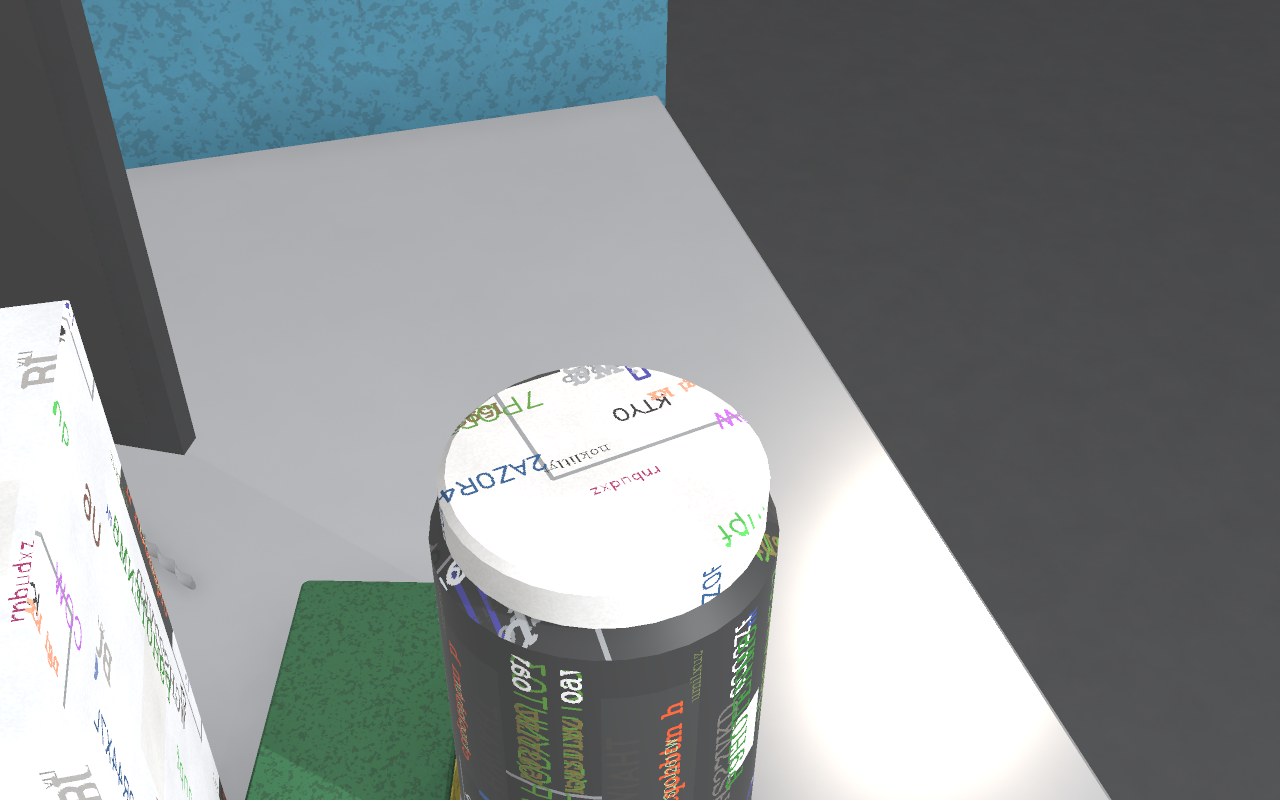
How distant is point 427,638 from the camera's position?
461 mm

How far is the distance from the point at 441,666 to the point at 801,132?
7.323 ft

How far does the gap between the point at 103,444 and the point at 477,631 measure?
3.81 inches

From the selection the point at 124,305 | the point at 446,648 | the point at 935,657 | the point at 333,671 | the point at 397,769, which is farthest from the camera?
the point at 935,657

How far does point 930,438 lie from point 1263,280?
27.68 inches

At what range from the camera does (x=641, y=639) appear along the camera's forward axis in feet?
1.05

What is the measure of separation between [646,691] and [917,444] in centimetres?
165.0

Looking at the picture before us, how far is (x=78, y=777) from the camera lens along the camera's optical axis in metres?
0.27

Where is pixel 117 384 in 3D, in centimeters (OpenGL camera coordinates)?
(-15.1, 0.4, -40.7)

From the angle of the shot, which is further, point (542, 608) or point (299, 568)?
point (299, 568)

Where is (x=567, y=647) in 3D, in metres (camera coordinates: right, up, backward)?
(-0.017, -0.056, -0.321)

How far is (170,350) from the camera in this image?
404 millimetres

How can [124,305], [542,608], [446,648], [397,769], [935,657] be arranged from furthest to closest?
[935,657] > [397,769] > [124,305] > [446,648] > [542,608]

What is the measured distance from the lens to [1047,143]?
8.391ft

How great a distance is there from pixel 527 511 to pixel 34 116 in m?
0.16

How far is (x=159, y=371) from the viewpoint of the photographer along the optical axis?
40.0cm

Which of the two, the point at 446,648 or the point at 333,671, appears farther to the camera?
the point at 333,671

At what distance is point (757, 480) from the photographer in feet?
1.10

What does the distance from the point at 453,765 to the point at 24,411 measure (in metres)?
0.19

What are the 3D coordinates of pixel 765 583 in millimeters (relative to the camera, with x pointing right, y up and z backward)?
(30, -44, -339)

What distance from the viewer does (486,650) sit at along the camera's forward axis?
0.33 metres

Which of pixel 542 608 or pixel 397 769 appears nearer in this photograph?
pixel 542 608

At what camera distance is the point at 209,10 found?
2.329 ft
